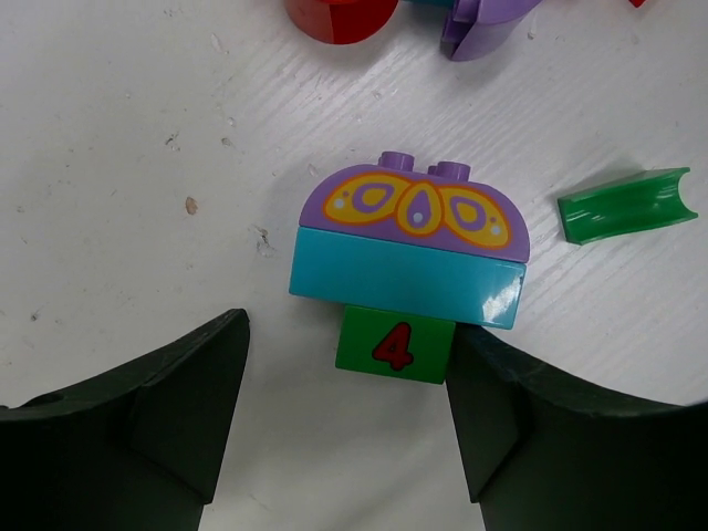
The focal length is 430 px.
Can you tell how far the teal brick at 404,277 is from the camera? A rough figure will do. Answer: approx. 12cm
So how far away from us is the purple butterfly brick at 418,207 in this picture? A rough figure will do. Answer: approx. 11cm
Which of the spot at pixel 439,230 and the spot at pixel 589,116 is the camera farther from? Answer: the spot at pixel 589,116
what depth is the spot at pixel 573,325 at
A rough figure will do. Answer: approx. 15cm
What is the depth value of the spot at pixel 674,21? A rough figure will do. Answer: approx. 14cm
